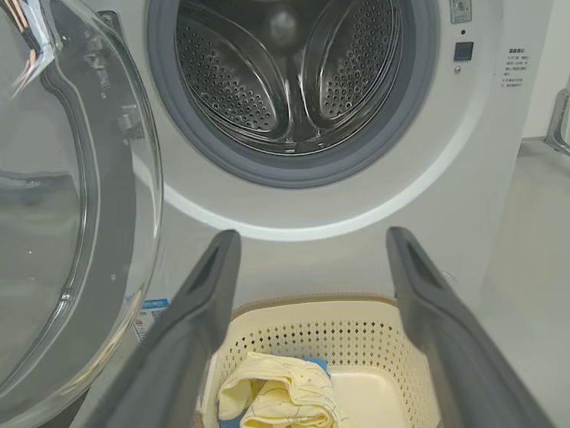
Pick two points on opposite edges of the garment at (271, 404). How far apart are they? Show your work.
True size ≈ 14.3 cm
Endpoints: (218, 404), (336, 404)
Apparent size = 336 − 218 = 118 px
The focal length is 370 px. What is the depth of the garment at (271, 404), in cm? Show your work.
Depth = focal length × true size / apparent size = 370 × 14.3 / 118 = 44.8 cm
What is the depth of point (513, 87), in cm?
46.5
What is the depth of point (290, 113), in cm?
81.6
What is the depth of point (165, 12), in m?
0.399
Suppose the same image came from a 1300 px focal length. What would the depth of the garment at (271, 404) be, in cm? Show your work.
Depth = focal length × true size / apparent size = 1300 × 14.3 / 118 = 157.5 cm
